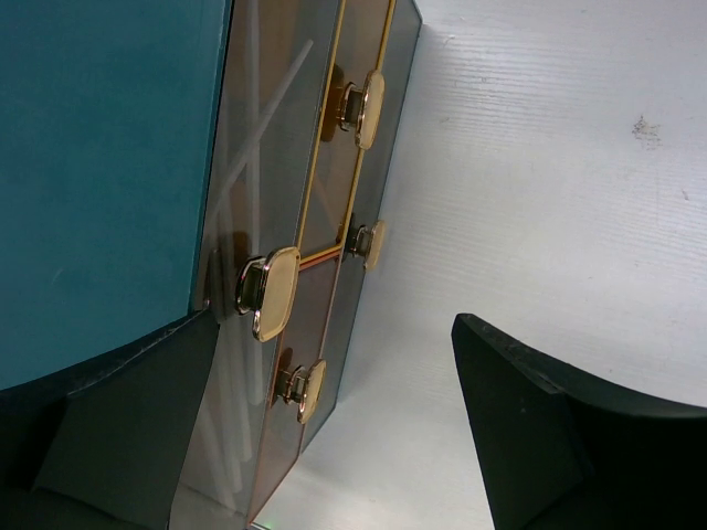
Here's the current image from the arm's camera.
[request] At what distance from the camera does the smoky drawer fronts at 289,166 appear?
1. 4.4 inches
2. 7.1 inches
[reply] 2
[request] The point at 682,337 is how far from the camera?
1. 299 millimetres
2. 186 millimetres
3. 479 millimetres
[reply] 1
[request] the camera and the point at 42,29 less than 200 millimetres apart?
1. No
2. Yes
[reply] 2
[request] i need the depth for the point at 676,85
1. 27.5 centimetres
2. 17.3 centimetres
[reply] 1
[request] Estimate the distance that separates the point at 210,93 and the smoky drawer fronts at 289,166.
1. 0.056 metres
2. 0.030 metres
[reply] 1
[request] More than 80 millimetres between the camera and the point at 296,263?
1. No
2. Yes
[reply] 2
